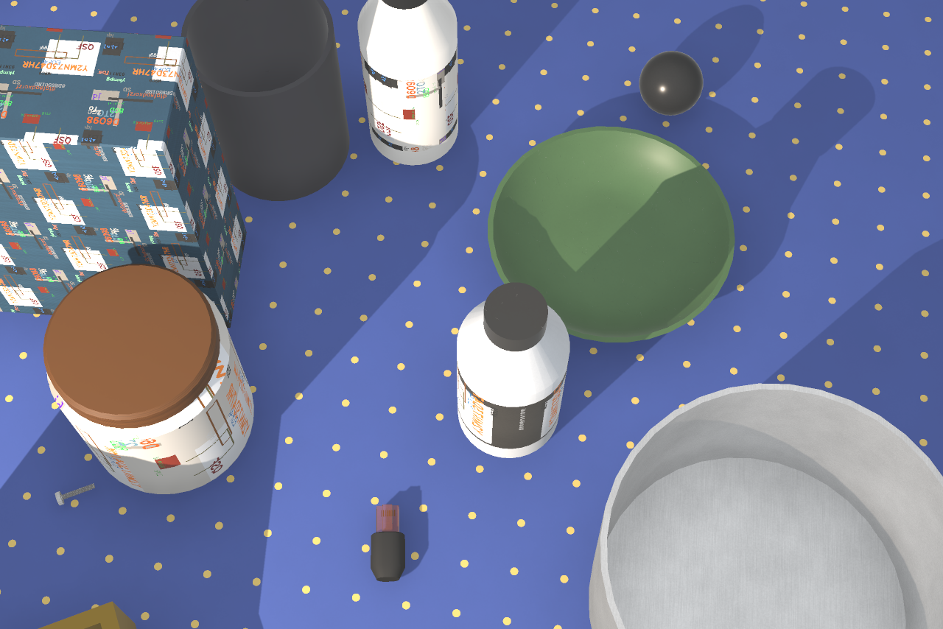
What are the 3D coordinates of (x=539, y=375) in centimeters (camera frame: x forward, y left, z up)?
(64.0, -3.3, -2.9)

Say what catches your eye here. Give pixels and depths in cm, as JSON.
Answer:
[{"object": "jar", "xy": [149, 378], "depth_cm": 62.5}, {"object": "ball", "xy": [671, 82], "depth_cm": 78.7}]

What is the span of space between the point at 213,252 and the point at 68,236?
74 millimetres

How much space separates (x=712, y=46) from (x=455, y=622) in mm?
396

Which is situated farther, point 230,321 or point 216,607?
point 230,321

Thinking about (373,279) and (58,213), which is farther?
(373,279)

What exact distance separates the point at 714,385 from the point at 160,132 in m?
0.33

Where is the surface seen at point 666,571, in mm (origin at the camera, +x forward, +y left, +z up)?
(693, -101, -133)

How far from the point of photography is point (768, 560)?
0.69m

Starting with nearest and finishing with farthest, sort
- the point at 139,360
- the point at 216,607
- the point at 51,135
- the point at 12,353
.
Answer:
the point at 51,135 → the point at 139,360 → the point at 216,607 → the point at 12,353

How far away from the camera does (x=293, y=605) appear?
688 mm

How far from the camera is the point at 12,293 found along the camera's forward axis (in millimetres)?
736

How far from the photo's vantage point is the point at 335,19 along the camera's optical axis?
84.9cm

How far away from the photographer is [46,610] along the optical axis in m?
0.69

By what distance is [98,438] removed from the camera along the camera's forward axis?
639mm

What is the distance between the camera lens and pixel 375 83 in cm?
73.9

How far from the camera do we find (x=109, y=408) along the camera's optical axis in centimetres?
61.9

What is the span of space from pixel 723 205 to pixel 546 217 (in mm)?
102
